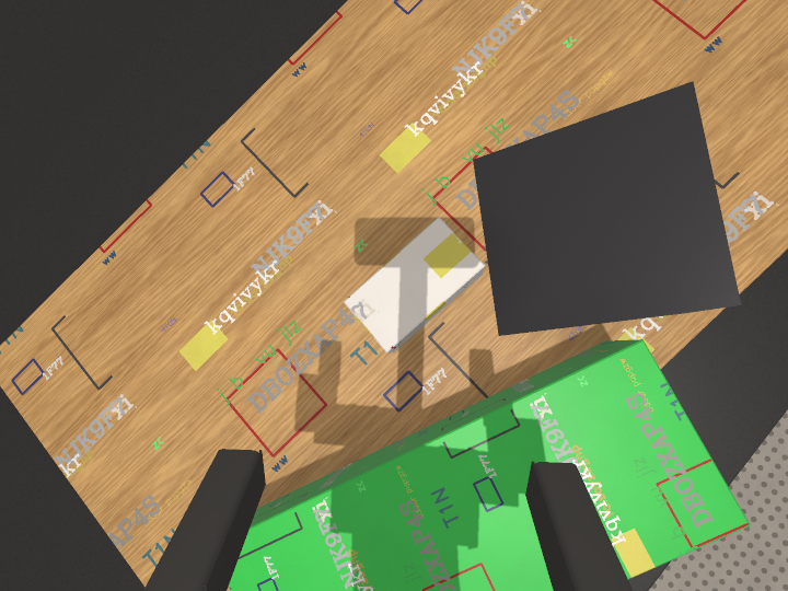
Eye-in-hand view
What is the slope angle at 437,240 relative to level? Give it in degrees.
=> 0
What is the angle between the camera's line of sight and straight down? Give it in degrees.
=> 10
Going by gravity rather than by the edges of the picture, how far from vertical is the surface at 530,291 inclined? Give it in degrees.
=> 64
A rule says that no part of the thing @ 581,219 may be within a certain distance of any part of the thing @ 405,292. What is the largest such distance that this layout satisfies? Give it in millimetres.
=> 5
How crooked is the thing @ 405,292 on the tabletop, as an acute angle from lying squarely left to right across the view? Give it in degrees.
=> 41
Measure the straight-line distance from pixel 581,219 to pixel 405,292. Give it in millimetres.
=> 115
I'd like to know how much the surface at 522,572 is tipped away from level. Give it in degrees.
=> 0
